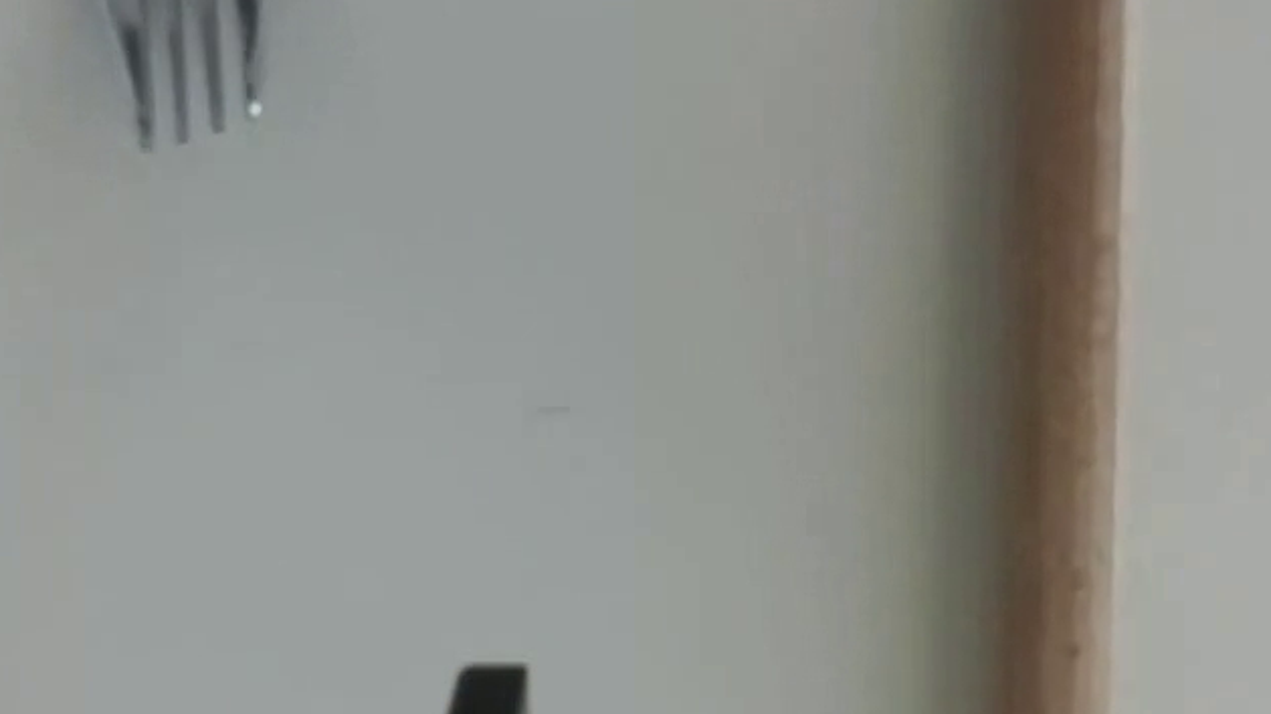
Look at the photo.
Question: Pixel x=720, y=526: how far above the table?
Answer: About 0.000 meters

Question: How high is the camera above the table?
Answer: About 0.213 meters

